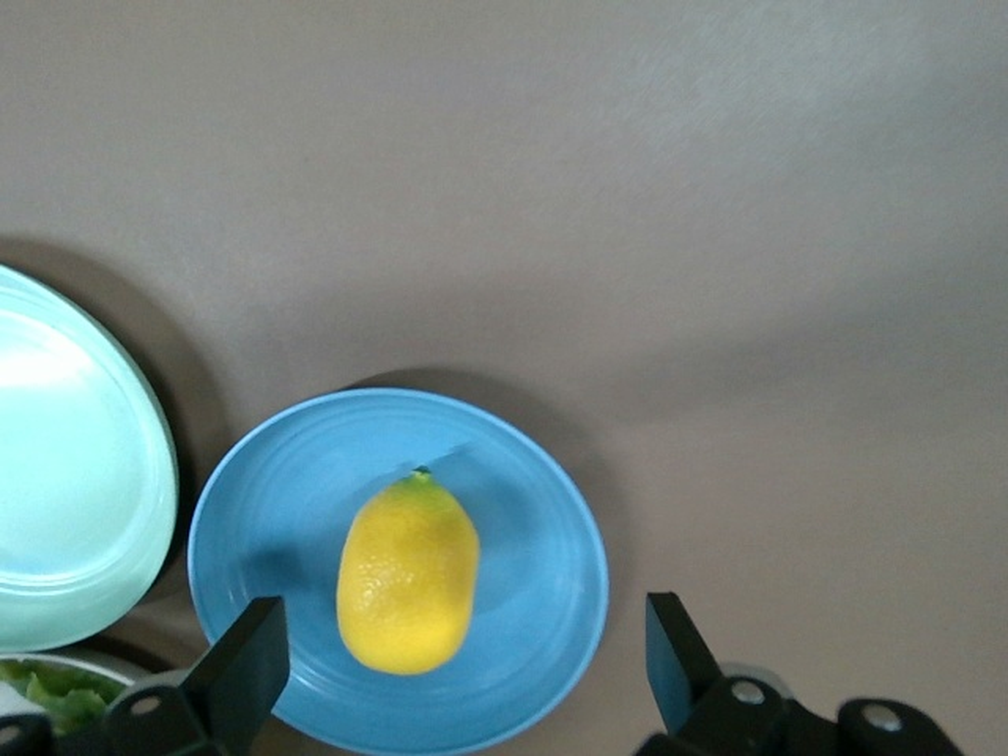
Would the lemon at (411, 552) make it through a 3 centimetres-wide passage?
no
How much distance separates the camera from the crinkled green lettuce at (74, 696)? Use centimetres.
~32.1 centimetres
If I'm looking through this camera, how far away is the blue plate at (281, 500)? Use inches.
~11.5 inches
